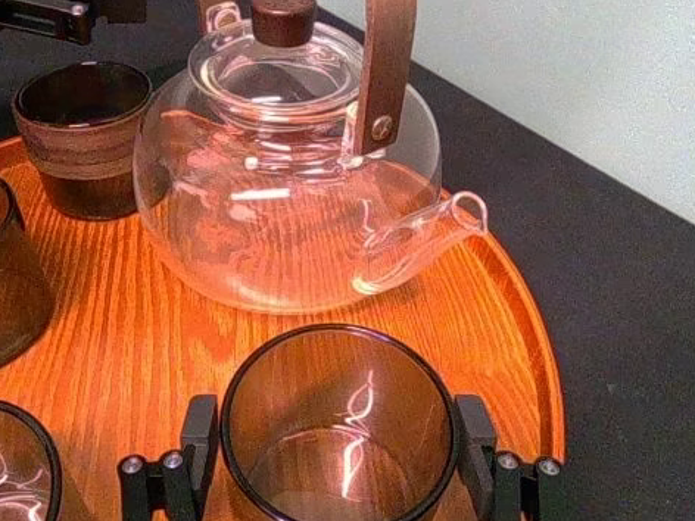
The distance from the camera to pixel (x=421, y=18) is 450 millimetres.
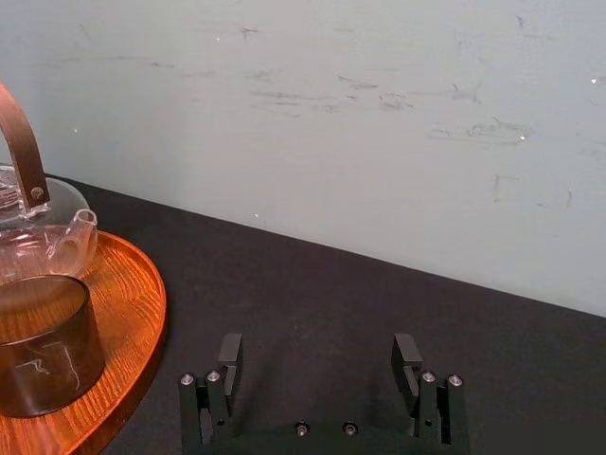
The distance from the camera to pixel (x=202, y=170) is 465 millimetres.
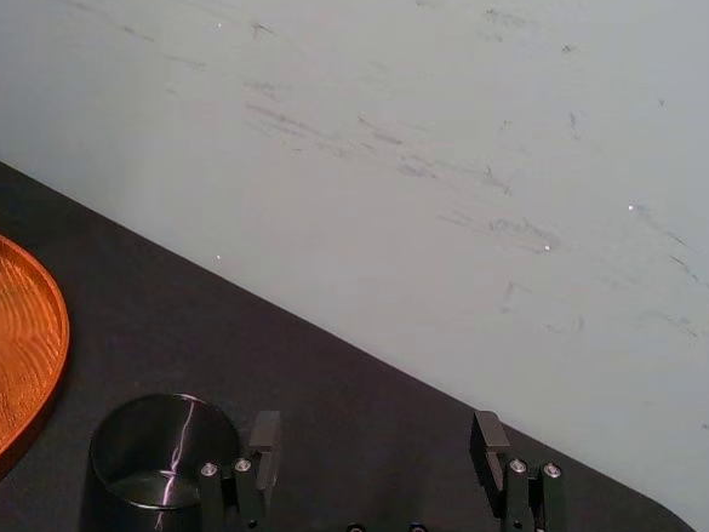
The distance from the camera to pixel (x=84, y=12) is 428 millimetres.
